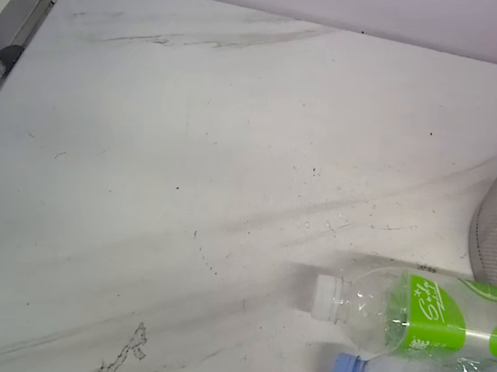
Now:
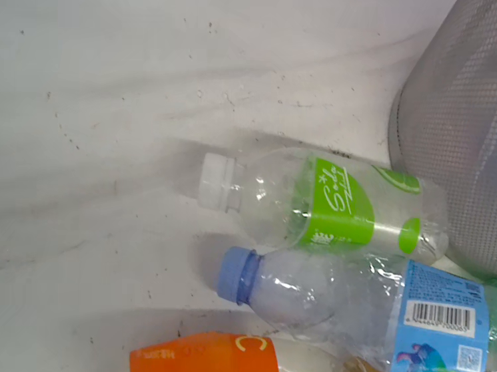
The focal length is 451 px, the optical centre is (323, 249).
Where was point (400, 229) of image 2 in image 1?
[489, 335]
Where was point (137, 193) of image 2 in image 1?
[261, 309]
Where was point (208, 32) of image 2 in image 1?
[313, 176]
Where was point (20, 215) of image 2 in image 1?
[174, 329]
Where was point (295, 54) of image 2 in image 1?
[383, 187]
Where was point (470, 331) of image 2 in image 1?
out of view
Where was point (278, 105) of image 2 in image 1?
[371, 230]
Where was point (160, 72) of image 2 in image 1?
[277, 210]
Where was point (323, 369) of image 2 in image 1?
out of view
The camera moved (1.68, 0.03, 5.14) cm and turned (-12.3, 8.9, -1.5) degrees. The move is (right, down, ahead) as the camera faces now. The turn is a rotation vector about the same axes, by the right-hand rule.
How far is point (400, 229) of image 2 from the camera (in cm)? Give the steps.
Same point in image 1: (489, 335)
Lens distortion: small, but non-square pixels can throw off triangulation
Depth ≈ 28.6 cm
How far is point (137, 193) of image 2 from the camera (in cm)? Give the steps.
Same point in image 1: (261, 309)
Lens distortion: small
Without the rotation = (261, 309) rotated by (12.3, -8.9, 1.5) degrees = (187, 209)
Parallax in x = 187 - 137 = 50 px
Pixels from centre = 187 - 323 = -136 px
Depth = (focal length · move right - pixels from centre · move ahead) / parallax = (451 · 1.68 - (-136) · 5.14) / 50 = (757.68 - (-699.04)) / 50 = 1456.72 / 50 = 29.1 cm
